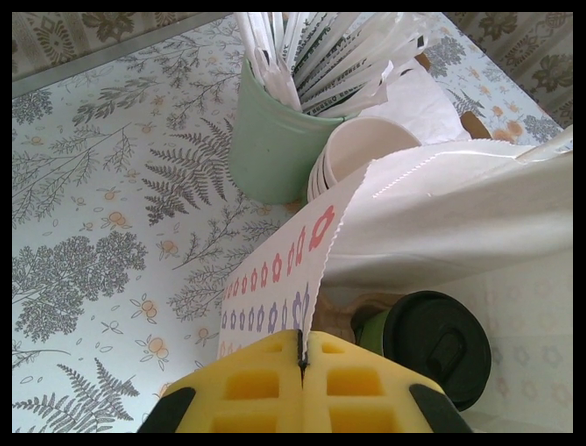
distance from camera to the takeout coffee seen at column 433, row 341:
23.5 centimetres.
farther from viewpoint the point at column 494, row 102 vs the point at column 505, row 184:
The point at column 494, row 102.
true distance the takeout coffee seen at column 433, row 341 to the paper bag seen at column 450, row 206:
11.1 centimetres.
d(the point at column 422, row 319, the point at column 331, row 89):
19.7 centimetres.
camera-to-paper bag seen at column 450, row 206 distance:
17.4 centimetres.
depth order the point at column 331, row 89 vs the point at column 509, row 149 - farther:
The point at column 331, row 89.
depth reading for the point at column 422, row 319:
24.3 centimetres.
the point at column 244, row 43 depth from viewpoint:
23.8 centimetres.
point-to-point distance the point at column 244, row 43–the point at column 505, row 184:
19.1 centimetres.
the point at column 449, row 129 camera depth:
44.5 centimetres.
